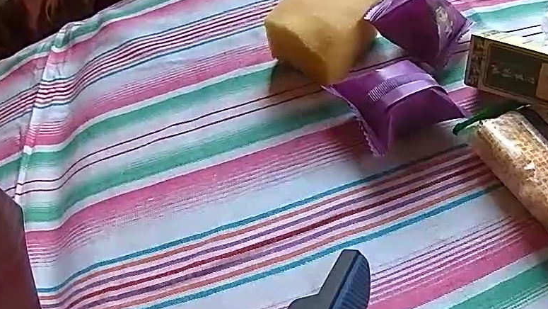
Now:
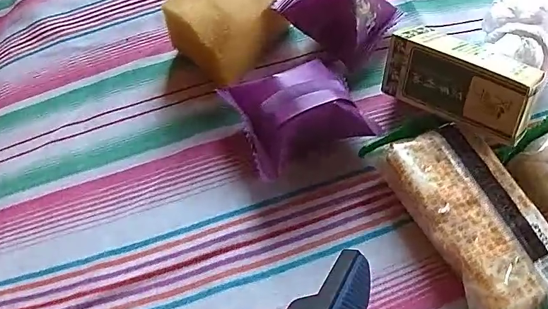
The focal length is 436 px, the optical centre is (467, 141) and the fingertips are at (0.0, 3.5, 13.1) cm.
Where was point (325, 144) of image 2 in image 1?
[424, 126]
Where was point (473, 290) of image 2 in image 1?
out of view
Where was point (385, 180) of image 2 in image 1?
[476, 153]
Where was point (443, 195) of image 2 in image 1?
[527, 156]
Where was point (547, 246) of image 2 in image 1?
out of view
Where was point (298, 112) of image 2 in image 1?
[401, 97]
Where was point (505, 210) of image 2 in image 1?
out of view
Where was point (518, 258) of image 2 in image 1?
out of view
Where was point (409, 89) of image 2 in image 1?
[489, 80]
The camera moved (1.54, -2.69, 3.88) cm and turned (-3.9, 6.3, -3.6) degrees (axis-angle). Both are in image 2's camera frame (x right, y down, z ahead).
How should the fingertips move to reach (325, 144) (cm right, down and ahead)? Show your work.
Match in image 1: (424, 126)
Lens distortion: small
Without the rotation = (424, 126) rotated by (3.9, -6.3, 3.6) degrees = (377, 91)
Shift in y = 91 − 144 = -53 px
Pixels from centre = 91 − 141 = -50 px
Depth = (focal length × move down − pixels from centre × move ahead) ÷ shift = (436 × (-2.69) − (-50) × 3.88) ÷ (-53) = (-1172.84 − (-194)) ÷ (-53) = -978.84 ÷ (-53) = 18.5 cm
Right of the camera ≈ -6.2 cm
Down from the camera ≈ 0.1 cm
From the fingertips = (right, down, depth) − fingertips = (-6.2, 0.1, 18.5) − (0.0, 3.5, 13.1) = (-6.2, -3.4, 5.4) cm
Would closing now pinch that exact spot? no
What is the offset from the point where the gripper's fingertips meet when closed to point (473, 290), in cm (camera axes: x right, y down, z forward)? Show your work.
Match in image 1: out of view, so can't triangulate
Estimated depth ≈ 15.6 cm
Right of the camera ≈ 0.2 cm
Down from the camera ≈ 5.5 cm
From the fingertips = (right, down, depth) − fingertips = (0.2, 5.5, 15.6) − (0.0, 3.5, 13.1) = (0.2, 2.0, 2.5) cm
Would closing now pinch that exact spot? no
